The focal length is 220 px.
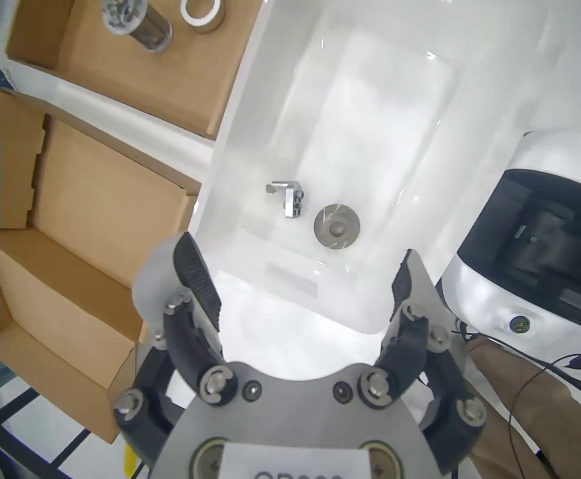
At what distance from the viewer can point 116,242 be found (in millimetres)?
322

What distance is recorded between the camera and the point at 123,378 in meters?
0.32

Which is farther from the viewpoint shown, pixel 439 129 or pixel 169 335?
pixel 439 129

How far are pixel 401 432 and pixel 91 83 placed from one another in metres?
0.46

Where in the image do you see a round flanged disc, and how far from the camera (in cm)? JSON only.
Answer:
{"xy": [336, 226], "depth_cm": 26.2}

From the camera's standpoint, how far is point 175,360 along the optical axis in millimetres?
71

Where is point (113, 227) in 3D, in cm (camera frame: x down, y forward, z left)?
(-2.0, 31.7, 25.7)

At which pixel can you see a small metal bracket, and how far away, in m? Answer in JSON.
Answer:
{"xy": [288, 200], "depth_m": 0.251}

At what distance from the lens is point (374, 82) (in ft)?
0.75

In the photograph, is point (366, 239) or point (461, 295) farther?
point (461, 295)

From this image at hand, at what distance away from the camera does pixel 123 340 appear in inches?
10.58

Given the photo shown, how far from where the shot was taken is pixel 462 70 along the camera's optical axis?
21.3 centimetres

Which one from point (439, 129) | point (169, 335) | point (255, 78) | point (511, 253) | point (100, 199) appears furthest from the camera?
point (511, 253)

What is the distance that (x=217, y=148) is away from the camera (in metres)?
0.19

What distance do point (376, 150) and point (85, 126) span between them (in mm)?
388

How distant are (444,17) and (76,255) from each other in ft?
1.91

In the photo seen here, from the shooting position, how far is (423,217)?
0.25 meters

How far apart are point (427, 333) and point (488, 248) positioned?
2.185 feet

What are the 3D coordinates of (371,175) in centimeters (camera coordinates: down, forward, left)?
(-7.6, 25.2, -10.2)
